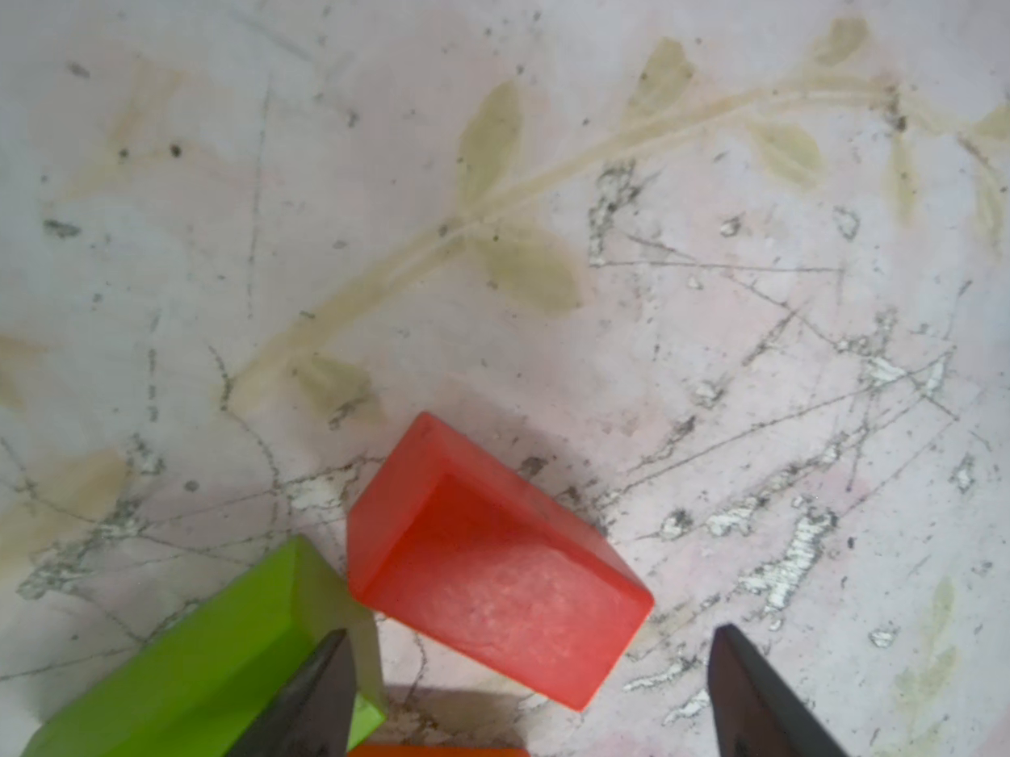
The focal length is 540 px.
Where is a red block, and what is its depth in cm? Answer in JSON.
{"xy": [491, 586], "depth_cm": 10.6}
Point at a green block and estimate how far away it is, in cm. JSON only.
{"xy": [173, 713], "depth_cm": 8.9}
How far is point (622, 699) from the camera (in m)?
0.162
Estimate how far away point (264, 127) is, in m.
0.103
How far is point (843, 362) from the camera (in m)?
0.167
